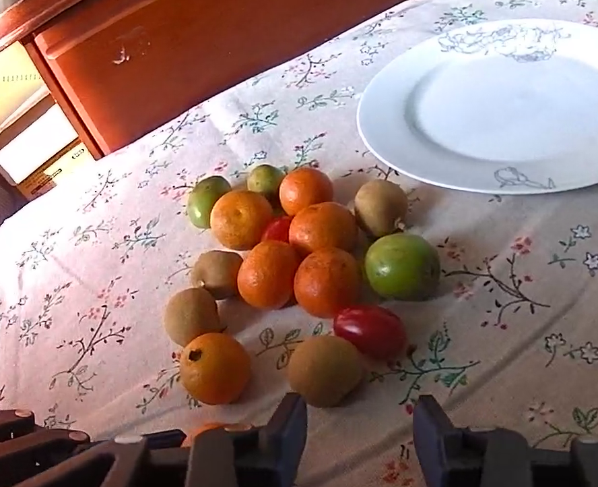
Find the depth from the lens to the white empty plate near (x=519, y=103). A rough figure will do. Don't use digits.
Twenty-eight centimetres
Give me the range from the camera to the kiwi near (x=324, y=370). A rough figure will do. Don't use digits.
Eighteen centimetres
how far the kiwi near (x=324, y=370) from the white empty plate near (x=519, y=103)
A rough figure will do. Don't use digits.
Twenty-one centimetres
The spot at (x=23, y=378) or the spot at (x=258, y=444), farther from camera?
The spot at (x=23, y=378)
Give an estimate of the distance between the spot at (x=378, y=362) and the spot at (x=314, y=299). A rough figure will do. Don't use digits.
Four centimetres
